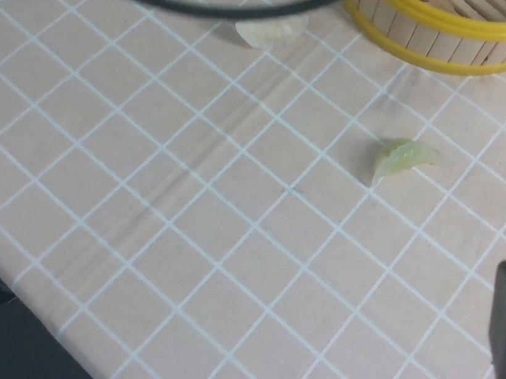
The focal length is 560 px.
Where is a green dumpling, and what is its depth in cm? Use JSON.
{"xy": [401, 156], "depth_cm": 42.8}
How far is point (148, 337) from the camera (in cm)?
38.8
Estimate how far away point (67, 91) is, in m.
0.456
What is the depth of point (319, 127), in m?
0.461
